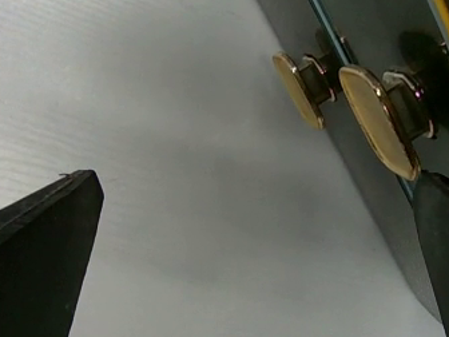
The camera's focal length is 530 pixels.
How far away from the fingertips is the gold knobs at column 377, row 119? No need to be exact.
~0.04 m
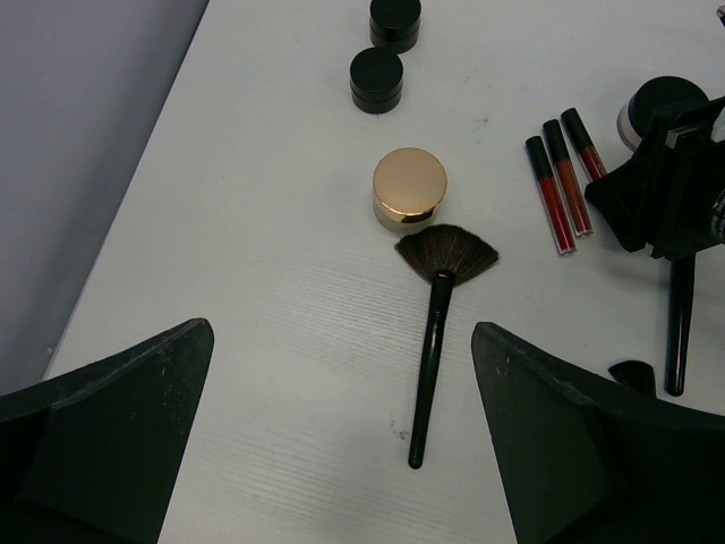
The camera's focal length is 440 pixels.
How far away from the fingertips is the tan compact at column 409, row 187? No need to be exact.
~0.20 m
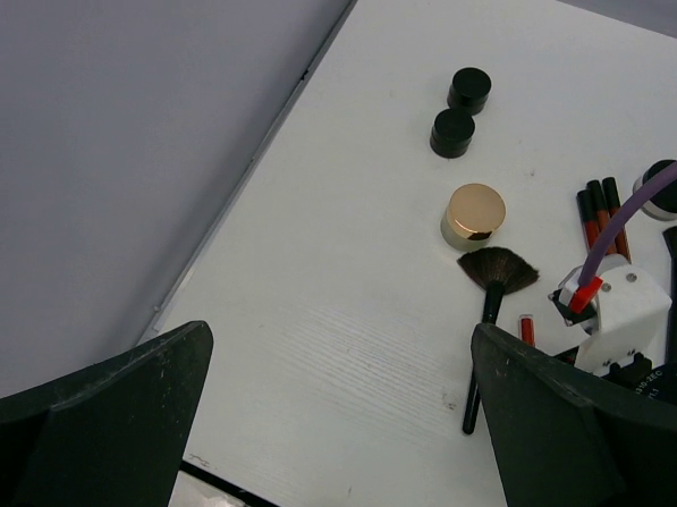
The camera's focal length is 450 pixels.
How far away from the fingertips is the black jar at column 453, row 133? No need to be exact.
~0.38 m
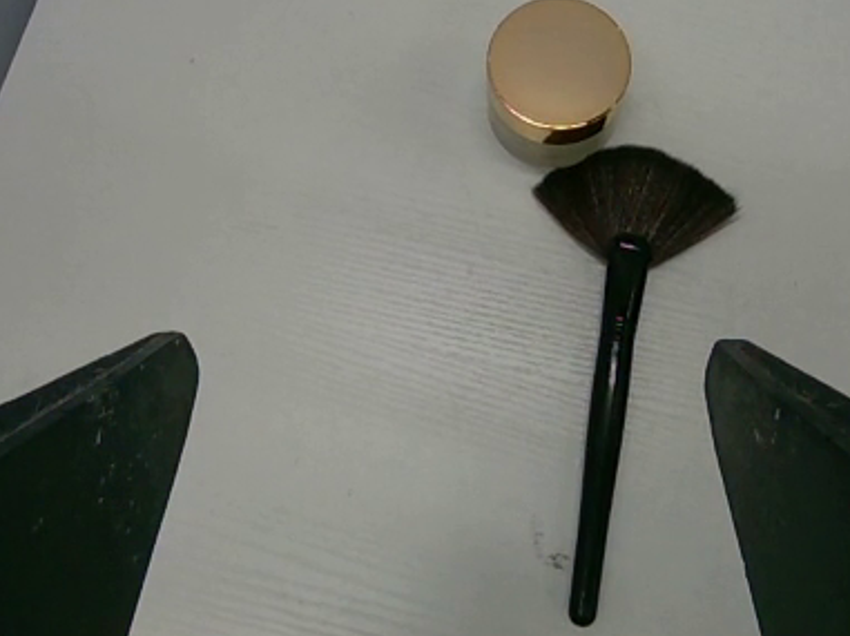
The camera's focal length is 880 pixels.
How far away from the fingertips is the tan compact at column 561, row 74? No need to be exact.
~0.20 m
